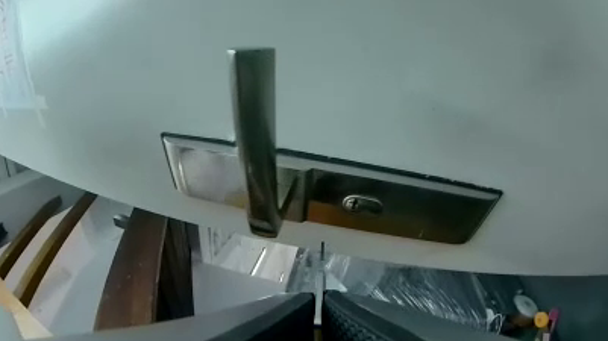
Query: Can you estimate how wide the handle at pixel x=253, y=140 actually is? Tell me briefly.
Result: The handle at pixel x=253, y=140: about 2.1 cm.
